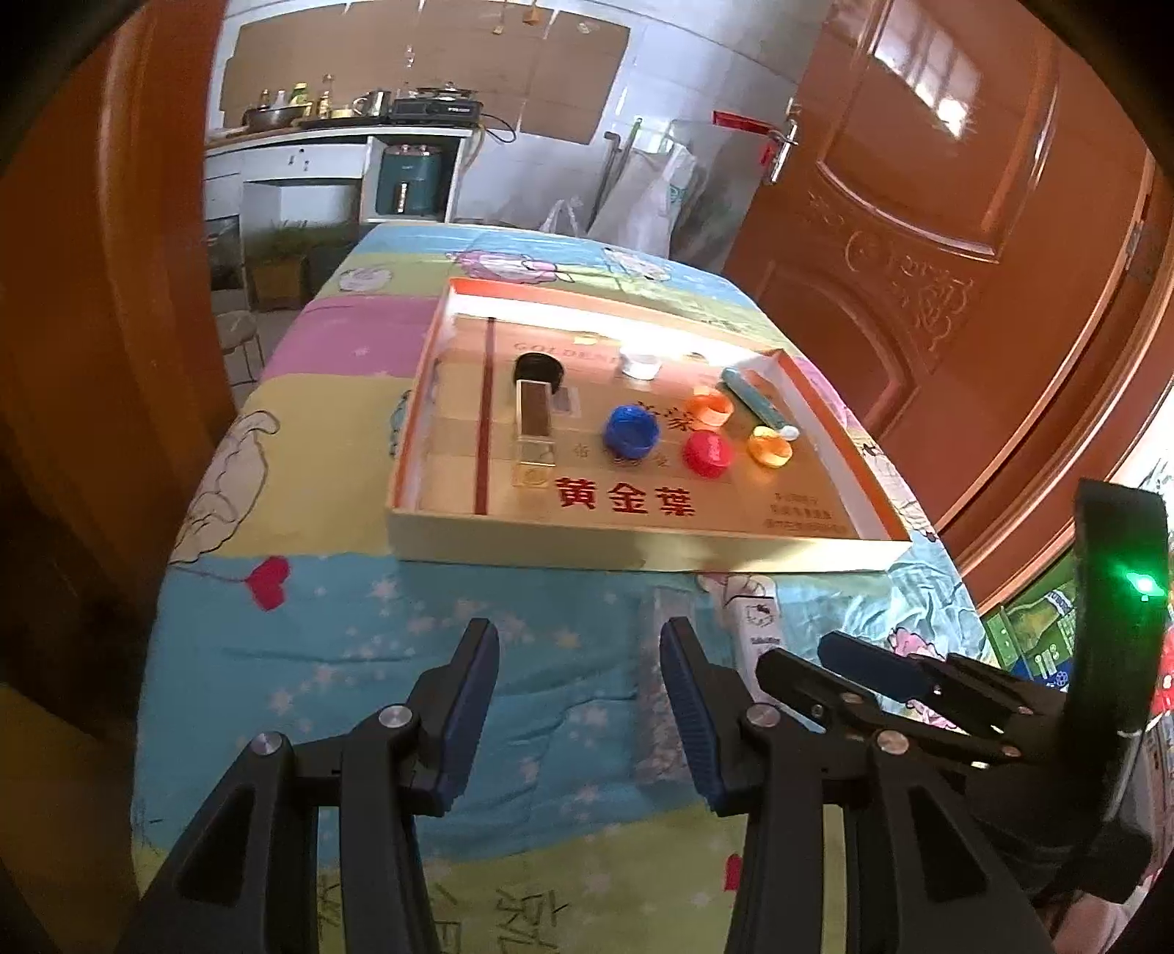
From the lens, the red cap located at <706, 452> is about 25.5 cm away.
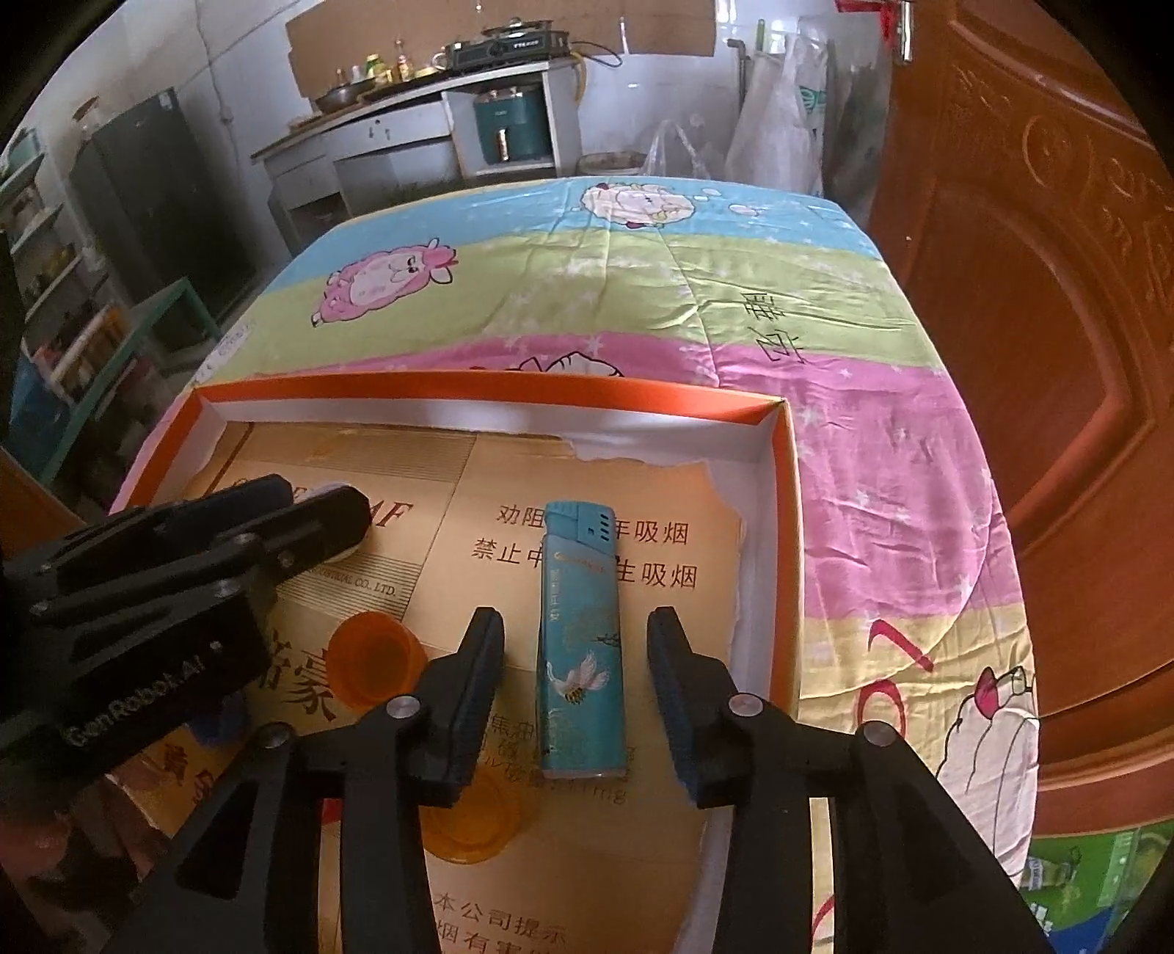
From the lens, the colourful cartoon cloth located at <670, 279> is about 23.0 cm away.
